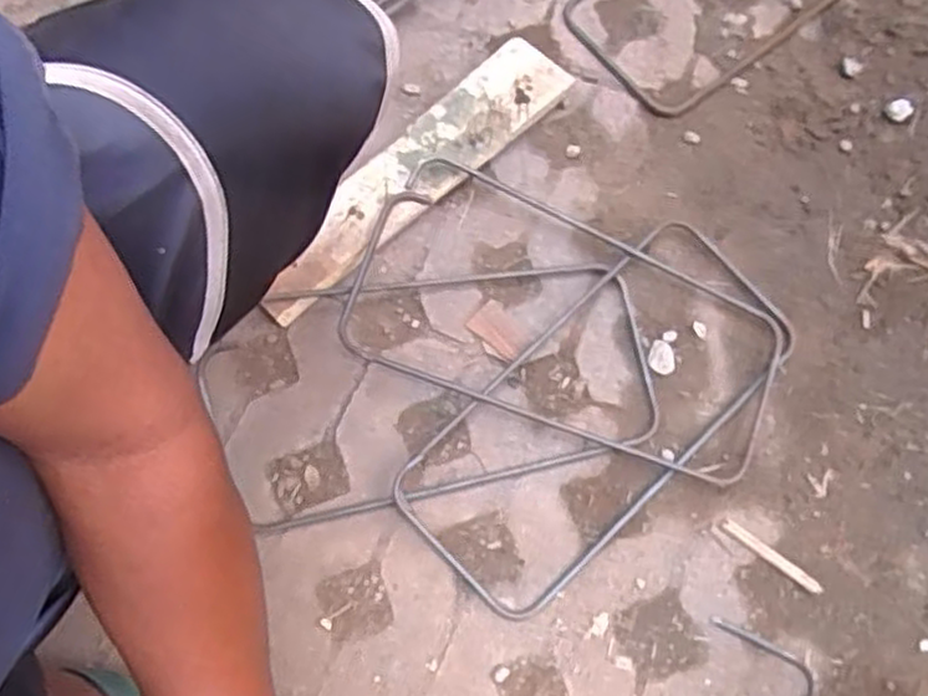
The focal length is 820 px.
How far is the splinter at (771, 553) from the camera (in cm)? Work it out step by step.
Endpoints: (721, 521), (822, 593)
Real size ~ 9.9 cm
Size in the image = sqrt((822 - 721)**2 + (593 - 521)**2) = 124 px
Distance = focal length * real size / size in the image = 820 * 9.9 / 124 = 65.5 cm
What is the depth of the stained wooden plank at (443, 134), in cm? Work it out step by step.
Endpoints: (262, 307), (552, 59)
Real size ~ 34.5 cm
Size in the image = sqrt((552 - 262)**2 + (307 - 59)**2) = 382 px
Distance = focal length * real size / size in the image = 820 * 34.5 / 382 = 74.1 cm
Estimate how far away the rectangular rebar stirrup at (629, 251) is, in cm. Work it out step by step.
Endpoints: (367, 238), (773, 381)
Real size ~ 36.3 cm
Size in the image = sqrt((773 - 367)**2 + (381 - 238)**2) = 430 px
Distance = focal length * real size / size in the image = 820 * 36.3 / 430 = 69.2 cm
